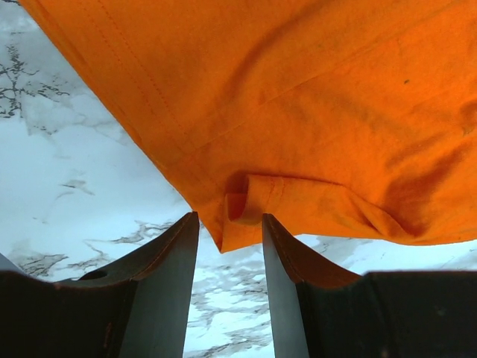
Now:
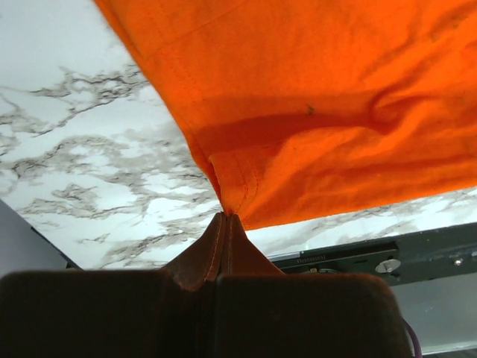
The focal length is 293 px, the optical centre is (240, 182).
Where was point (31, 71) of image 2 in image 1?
[114, 227]
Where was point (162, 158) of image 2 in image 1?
[223, 279]
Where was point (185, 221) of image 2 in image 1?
[249, 331]
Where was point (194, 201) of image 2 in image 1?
[255, 312]
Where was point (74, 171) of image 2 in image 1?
hidden
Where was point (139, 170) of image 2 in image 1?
[202, 291]
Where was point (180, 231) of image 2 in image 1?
[244, 339]
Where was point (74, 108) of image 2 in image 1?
hidden
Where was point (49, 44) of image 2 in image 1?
[128, 207]
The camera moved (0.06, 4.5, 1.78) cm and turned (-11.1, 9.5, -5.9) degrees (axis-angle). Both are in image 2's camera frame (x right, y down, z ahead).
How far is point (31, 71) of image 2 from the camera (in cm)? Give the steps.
In image 1: (114, 227)
Lens distortion: small
Without the rotation = (114, 227) rotated by (11.1, -9.5, 5.9) degrees = (51, 154)
Shift in y = 154 - 71 = 83 px
Pixels from centre = 154 - 182 = -28 px
Depth = (focal length * move down - pixels from centre * move ahead) / shift = (293 * 4.5 - (-28) * 1.78) / 83 = (1318.5 - (-49.84)) / 83 = 1368.34 / 83 = 16.5 cm
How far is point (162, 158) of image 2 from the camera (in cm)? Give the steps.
In image 1: (223, 279)
Lens distortion: small
Without the rotation = (223, 279) rotated by (11.1, -9.5, 5.9) degrees = (168, 216)
Shift in y = 216 - 158 = 58 px
Pixels from centre = 216 - 182 = 34 px
Depth = (focal length * move down - pixels from centre * move ahead) / shift = (293 * 4.5 - 34 * 1.78) / 58 = (1318.5 - 60.52) / 58 = 1257.98 / 58 = 21.7 cm
